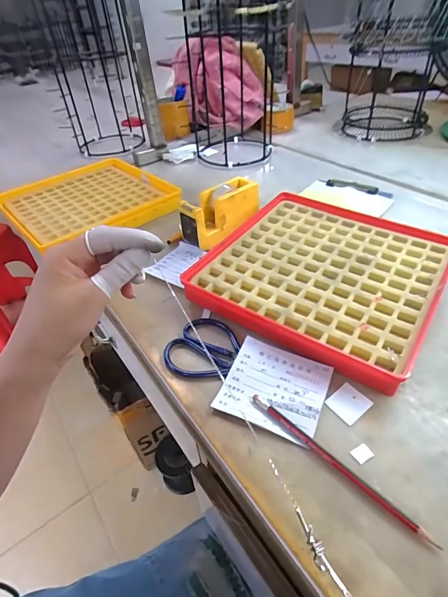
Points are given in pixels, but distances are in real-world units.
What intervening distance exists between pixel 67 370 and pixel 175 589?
700 mm

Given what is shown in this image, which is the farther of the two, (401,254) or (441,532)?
(401,254)

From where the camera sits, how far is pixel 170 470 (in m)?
0.88

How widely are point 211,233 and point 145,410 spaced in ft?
1.73

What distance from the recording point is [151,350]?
0.39 metres

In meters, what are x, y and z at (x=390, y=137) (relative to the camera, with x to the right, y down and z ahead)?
(0.391, -0.379, 0.810)

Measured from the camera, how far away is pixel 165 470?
88.5 cm

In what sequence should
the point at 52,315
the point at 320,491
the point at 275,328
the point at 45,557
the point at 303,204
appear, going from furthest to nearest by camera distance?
1. the point at 45,557
2. the point at 303,204
3. the point at 275,328
4. the point at 320,491
5. the point at 52,315

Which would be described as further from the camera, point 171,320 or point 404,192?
point 404,192

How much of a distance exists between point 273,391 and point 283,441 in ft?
0.16

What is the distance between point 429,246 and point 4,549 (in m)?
1.01

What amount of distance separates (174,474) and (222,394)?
66.2cm

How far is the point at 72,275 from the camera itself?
0.25 metres

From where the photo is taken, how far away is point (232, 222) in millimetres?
533

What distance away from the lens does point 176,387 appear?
35.5cm

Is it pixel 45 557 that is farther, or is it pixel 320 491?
pixel 45 557

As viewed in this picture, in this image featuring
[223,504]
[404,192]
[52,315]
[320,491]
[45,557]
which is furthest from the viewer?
[45,557]

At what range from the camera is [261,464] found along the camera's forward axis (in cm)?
29.1

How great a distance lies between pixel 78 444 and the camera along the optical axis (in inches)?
39.64

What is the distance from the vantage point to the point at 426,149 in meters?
0.78

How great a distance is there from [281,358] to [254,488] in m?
0.13

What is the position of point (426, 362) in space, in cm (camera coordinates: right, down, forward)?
(20.7, 6.5, 35.3)

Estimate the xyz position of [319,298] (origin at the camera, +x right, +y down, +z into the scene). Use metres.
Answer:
(0.112, 0.000, 0.404)
